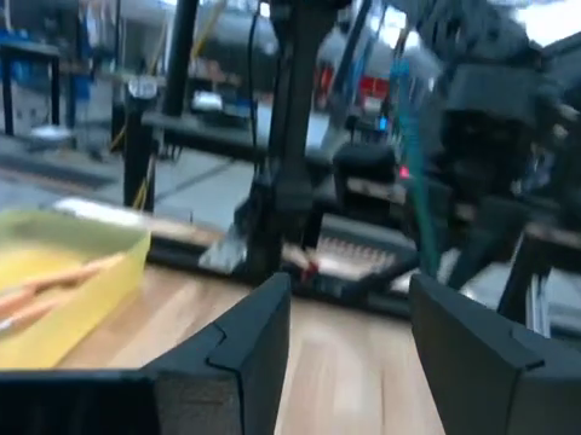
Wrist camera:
range to pixel [362, 351] (cm): 46.5
range pixel [281, 47] to pixel [22, 150] (cm): 434.1
closer to camera (pixel [510, 324] vs pixel [281, 47]): pixel [510, 324]
pixel [104, 227] distance from lens (cm): 54.1
